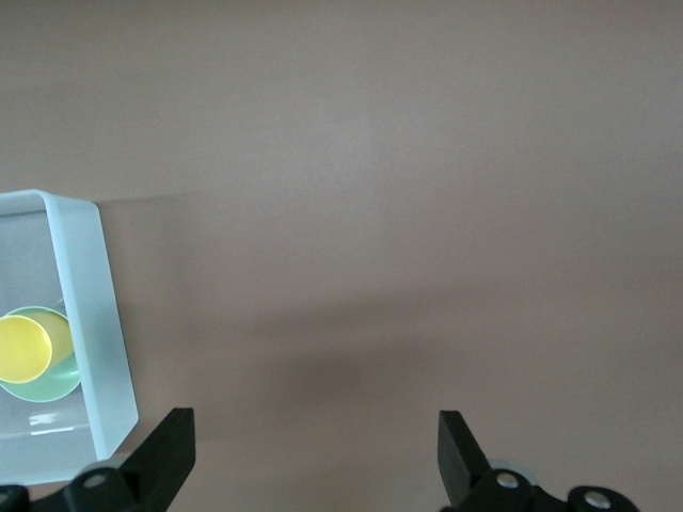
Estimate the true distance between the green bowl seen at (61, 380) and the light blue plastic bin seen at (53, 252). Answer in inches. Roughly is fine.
~6 inches
